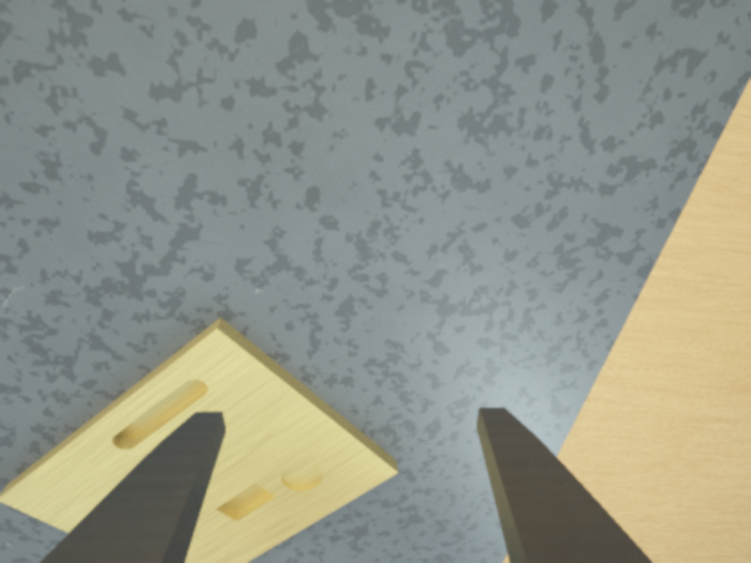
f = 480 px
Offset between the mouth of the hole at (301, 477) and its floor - 0.3 cm
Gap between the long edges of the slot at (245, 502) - 1.6 cm
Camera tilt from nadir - 31 deg
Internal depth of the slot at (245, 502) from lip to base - 0.7 cm
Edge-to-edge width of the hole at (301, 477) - 2.3 cm
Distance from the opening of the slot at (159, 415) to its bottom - 0.7 cm
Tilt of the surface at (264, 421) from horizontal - 0 deg
